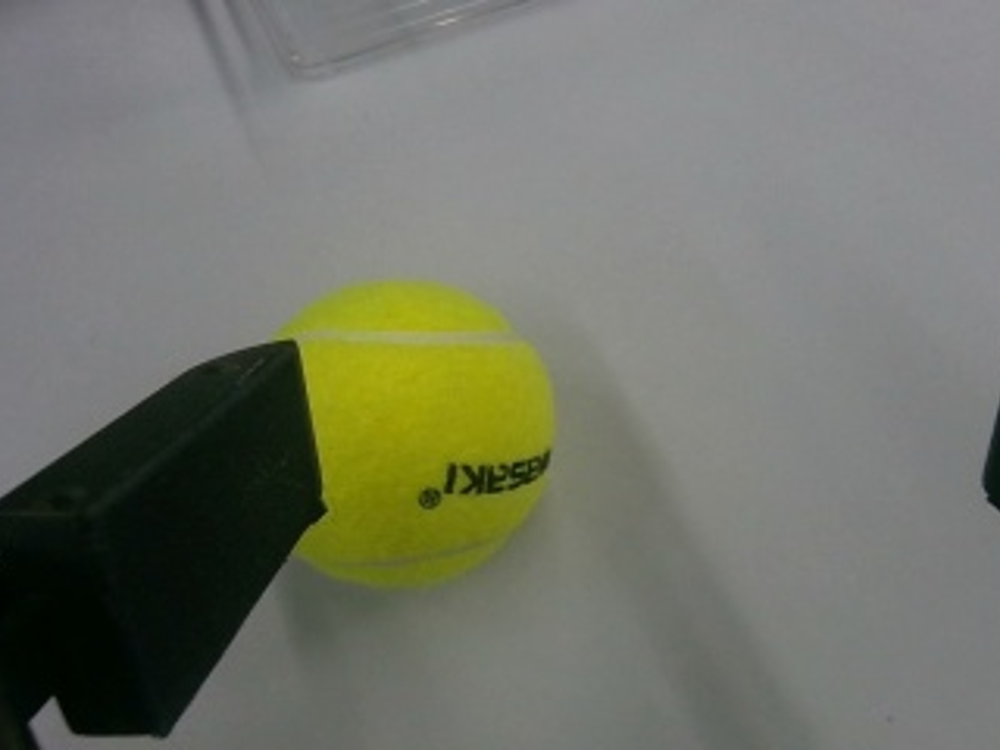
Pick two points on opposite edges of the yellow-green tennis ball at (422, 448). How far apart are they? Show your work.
Actual size: about 6.2 cm
Edge pixels: (411, 283), (432, 582)
Size in pixels = sqrt((432 - 411)^2 + (582 - 283)^2) = 300 px
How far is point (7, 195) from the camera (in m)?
0.226
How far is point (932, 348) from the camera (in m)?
0.204
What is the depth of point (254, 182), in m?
0.231
